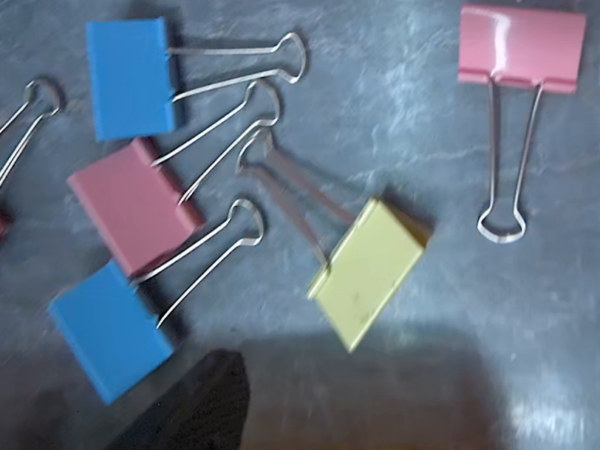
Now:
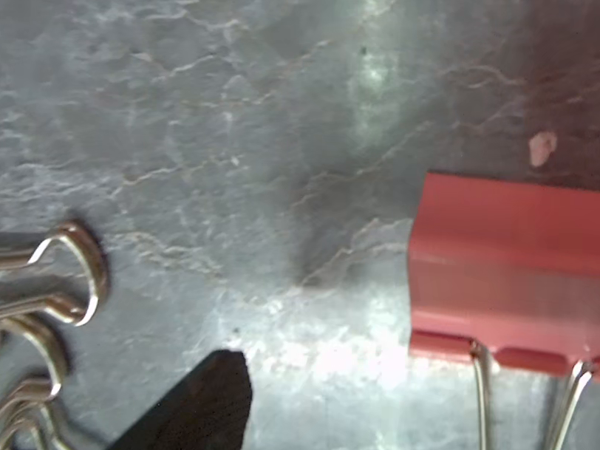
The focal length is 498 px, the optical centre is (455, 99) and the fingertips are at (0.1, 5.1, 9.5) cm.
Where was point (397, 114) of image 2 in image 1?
out of view
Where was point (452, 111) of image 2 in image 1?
out of view
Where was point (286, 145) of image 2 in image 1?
out of view
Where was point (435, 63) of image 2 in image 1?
out of view
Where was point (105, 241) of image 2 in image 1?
[309, 43]
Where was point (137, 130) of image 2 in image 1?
out of view
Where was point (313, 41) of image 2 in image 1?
out of view
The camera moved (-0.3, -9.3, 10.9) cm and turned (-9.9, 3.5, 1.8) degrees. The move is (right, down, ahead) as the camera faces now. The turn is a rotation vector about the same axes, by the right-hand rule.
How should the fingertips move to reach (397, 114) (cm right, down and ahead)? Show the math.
Match in image 1: out of view, so can't triangulate
Depth ≈ 10.5 cm
Right of the camera = (x − centre x) × depth / focal length = (397 − 455) × 10.5 / 498 = -1.2 cm
Down from the camera = (y − centre y) × depth / focal length = (114 − 99) × 10.5 / 498 = 0.3 cm
From the fingertips = (right, down, depth) − fingertips = (-1.2, 0.3, 10.5) − (0.1, 5.1, 9.5) = (-1.3, -4.8, 1.0) cm
Is that point where the fingertips would close? no
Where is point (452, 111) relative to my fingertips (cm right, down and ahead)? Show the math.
Match in image 1: out of view, so can't triangulate
Depth ≈ 10.4 cm
Right of the camera = (x − centre x) × depth / focal length = (452 − 455) × 10.4 / 498 = -0.1 cm
Down from the camera = (y − centre y) × depth / focal length = (111 − 99) × 10.4 / 498 = 0.3 cm
From the fingertips = (right, down, depth) − fingertips = (-0.1, 0.3, 10.4) − (0.1, 5.1, 9.5) = (-0.2, -4.8, 0.9) cm
Is that point where the fingertips would close? no
